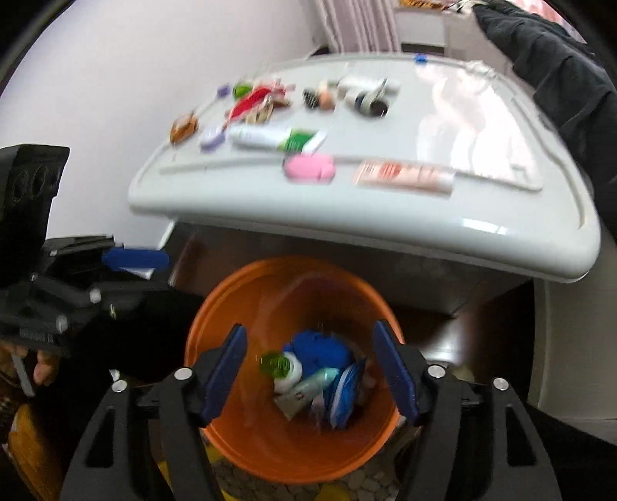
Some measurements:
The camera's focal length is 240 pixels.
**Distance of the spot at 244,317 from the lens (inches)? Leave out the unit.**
12.4

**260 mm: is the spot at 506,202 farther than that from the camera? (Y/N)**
N

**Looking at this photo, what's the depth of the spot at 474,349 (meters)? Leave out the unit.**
0.381

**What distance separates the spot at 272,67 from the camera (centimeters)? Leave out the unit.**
41.0

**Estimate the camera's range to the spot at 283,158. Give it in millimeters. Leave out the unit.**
213

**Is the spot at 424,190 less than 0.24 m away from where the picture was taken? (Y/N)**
Y

